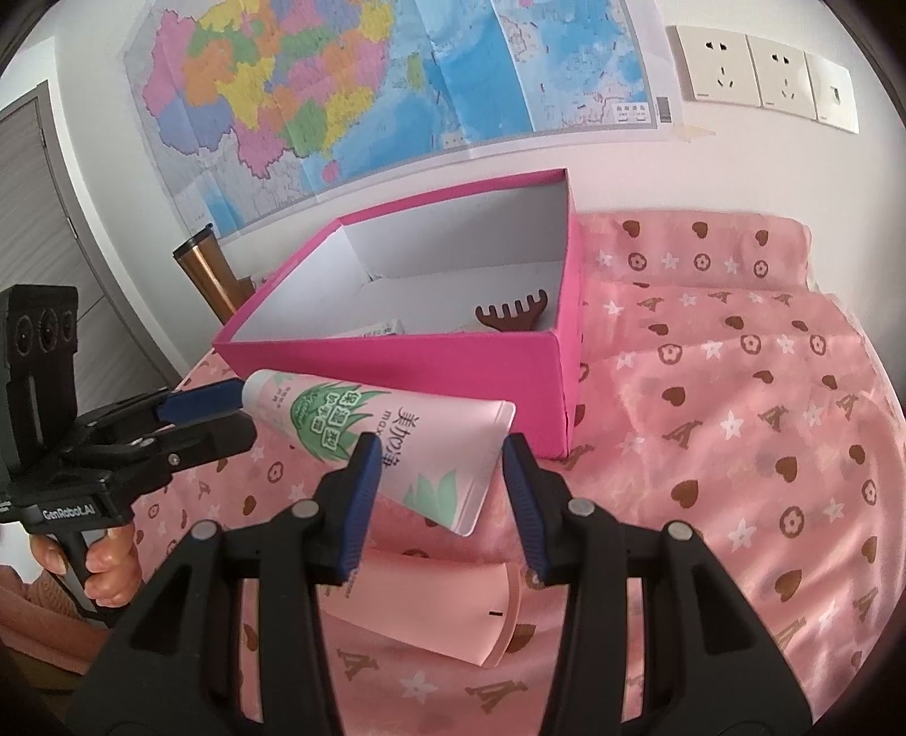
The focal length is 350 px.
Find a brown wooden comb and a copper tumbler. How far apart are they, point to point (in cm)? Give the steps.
Brown wooden comb: at (524, 320), depth ≈ 29.3 cm
Copper tumbler: at (199, 256), depth ≈ 45.2 cm
Difference across the image ≈ 47.8 cm
Depth difference = 45.2 - 29.3 = 15.9 cm
Total distance = sqrt(difference across the image^2 + depth difference^2) = sqrt(47.8^2 + 15.9^2) = 50.4 cm
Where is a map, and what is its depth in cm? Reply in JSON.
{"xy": [265, 106], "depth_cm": 36.4}
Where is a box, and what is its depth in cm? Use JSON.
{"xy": [426, 259], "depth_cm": 42.2}
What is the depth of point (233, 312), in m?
0.529
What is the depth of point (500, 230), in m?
0.359
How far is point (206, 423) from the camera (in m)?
0.120
